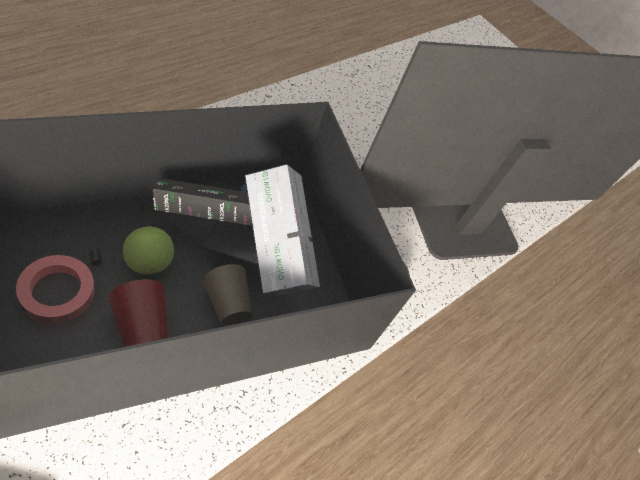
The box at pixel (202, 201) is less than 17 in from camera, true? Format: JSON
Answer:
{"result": false}
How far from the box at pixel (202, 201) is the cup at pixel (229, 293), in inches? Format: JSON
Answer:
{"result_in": 6.5}
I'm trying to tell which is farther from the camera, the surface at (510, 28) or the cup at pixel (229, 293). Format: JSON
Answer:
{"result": "surface at (510, 28)"}
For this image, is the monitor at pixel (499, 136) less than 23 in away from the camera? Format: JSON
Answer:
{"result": false}
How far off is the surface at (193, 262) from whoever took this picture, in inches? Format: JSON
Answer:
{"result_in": 40.6}
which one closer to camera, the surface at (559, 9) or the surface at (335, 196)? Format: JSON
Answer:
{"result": "surface at (335, 196)"}
